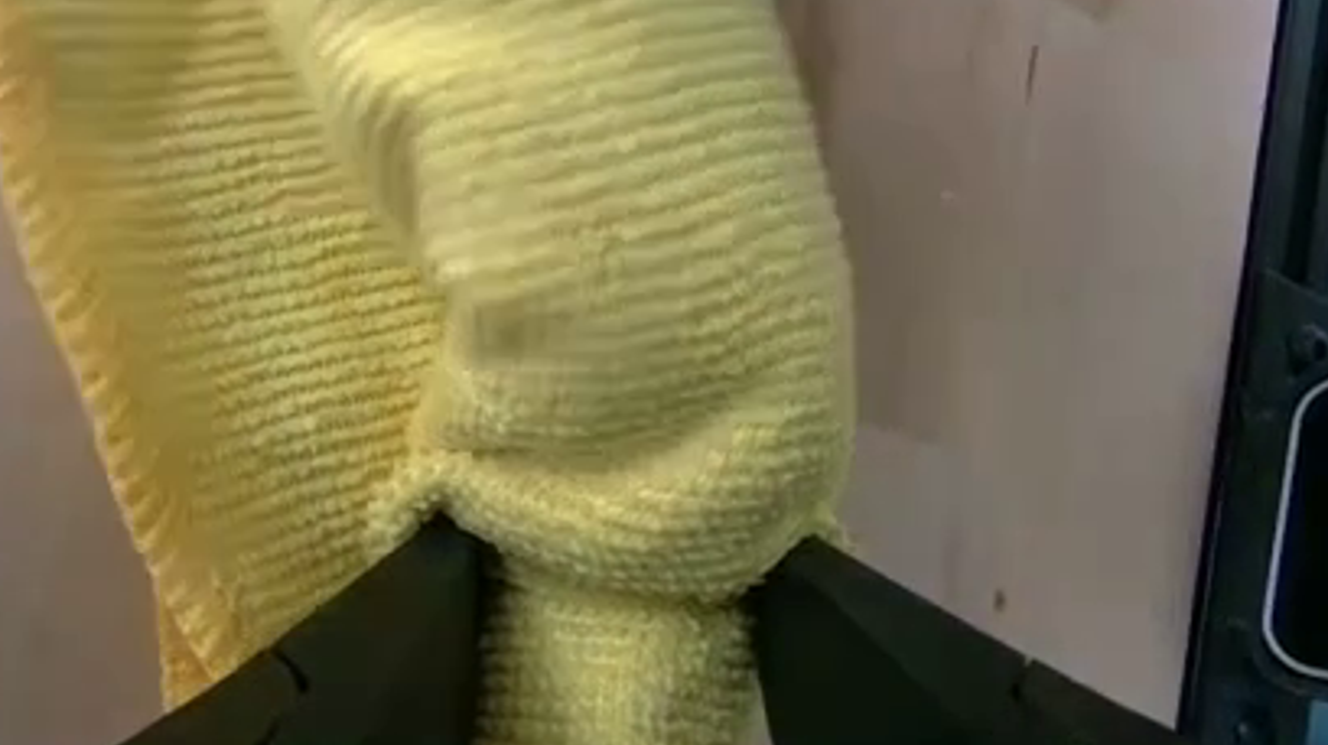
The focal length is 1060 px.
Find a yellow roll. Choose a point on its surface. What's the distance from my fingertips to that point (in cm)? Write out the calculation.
Where the fingertips would meet: pixel (630, 577), depth ≈ 11.0 cm
Yellow roll: pixel (607, 652), depth ≈ 9.4 cm
Forward = object depth - fingertip depth = 9.4 - 11.0 = -1.6 cm
Right of the fingertips ≈ -0.3 cm
Down from the fingertips ≈ 0.4 cm
Distance = sqrt(forward^2 + right^2 + down^2) = sqrt((-1.6)^2 + (-0.3)^2 + 0.4^2) = 1.7 cm
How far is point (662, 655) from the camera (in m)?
0.093
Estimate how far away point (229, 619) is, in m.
0.102
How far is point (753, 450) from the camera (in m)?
0.093
